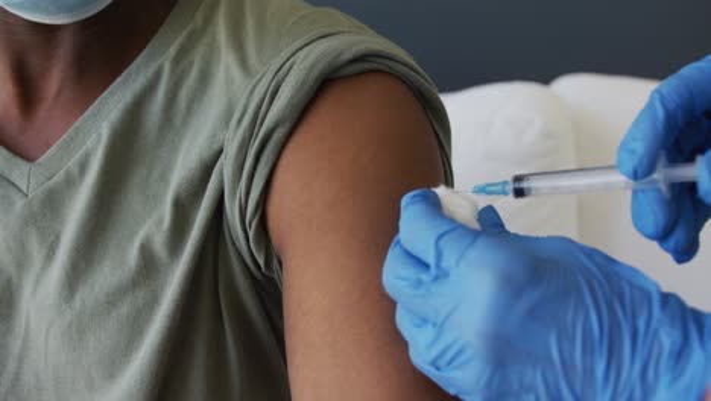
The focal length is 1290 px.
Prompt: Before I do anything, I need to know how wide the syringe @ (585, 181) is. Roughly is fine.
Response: 1 centimetre

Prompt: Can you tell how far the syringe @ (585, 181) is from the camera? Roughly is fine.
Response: 60 centimetres

